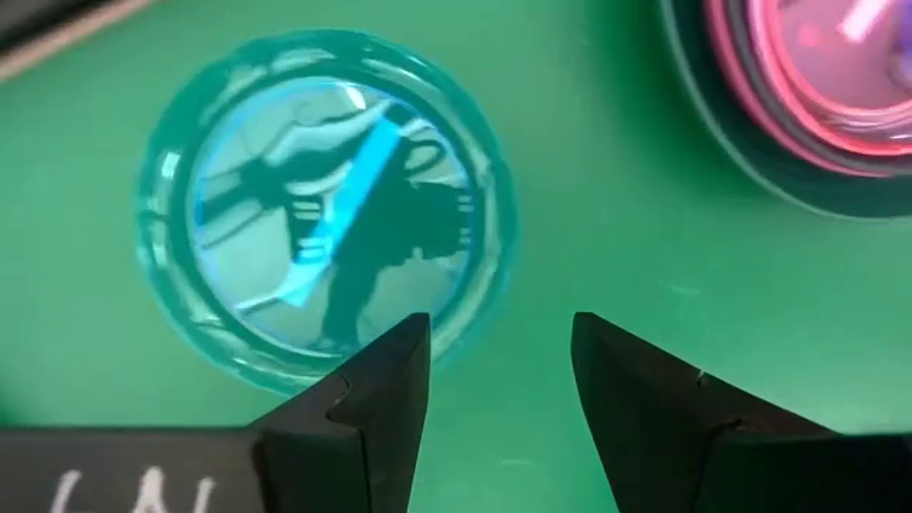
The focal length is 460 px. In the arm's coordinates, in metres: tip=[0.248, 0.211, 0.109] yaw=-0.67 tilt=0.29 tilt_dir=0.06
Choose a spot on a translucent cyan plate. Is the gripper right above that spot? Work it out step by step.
Translucent cyan plate: at (328, 215)
Going straight down, the gripper lands at: (432, 265)
Gap right in the picture ≈ -0.046 m
Gap up in the picture ≈ 0.024 m
Picture right, in the arm's axes = (cos(yaw), sin(yaw)) = (cos(-0.67), sin(-0.67)) = (0.784, -0.621)
Picture up, in the arm's axes = (-sin(yaw), cos(yaw)) = (0.621, 0.784)
Move = gap right * picture right + gap up * picture up = -0.046 * (0.784, -0.621) + 0.024 * (0.621, 0.784) = (-0.021, 0.047) m
Target = tip + move = (0.248, 0.211) + (-0.021, 0.047) = (0.227, 0.258) m
Distance to move = sqrt((-0.021)^2 + 0.047^2) = 0.051 m
Lined up (within 0.02 m)? 0.051 >= 0.02, so no
